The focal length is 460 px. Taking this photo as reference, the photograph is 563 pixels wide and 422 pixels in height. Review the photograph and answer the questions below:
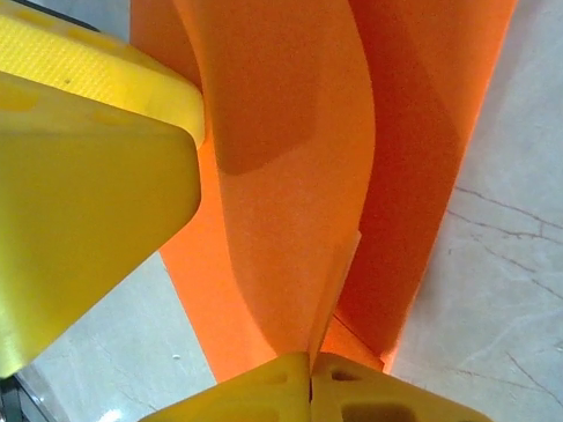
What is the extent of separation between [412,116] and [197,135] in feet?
0.179

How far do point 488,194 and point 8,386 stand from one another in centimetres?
33.3

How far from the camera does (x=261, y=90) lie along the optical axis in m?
0.090

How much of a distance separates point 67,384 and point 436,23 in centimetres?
24.1

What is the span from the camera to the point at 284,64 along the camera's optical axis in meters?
0.085

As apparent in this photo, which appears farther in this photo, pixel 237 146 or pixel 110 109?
pixel 237 146

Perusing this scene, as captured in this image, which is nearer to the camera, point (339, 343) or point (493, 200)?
point (493, 200)

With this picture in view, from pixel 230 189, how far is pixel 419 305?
1.87 inches

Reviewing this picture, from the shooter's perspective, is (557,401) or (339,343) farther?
(339,343)

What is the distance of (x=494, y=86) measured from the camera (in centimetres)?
6.5

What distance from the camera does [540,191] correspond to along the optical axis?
6.4 centimetres

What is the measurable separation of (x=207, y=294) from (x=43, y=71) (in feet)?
0.218

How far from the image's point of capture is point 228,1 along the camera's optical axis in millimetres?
89

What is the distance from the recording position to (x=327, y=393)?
0.073 metres

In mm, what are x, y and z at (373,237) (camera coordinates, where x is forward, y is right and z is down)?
(84, 17, 5)

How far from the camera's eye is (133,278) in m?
0.155

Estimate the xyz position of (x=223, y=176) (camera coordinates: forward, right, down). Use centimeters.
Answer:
(10.3, -1.3, -0.8)

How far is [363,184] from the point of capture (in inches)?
3.22

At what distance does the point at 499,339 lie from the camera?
74 mm

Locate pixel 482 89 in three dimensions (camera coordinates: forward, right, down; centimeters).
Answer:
(6.5, 3.0, -1.8)

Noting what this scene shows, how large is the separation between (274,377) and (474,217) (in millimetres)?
44
